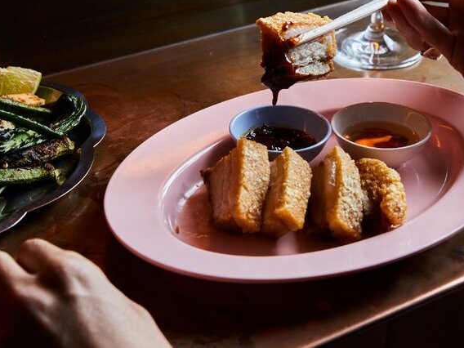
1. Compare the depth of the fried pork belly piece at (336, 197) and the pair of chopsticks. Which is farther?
pair of chopsticks
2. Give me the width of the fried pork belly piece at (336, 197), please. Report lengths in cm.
4.1
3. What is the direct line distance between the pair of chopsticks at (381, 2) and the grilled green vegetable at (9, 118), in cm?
32.4
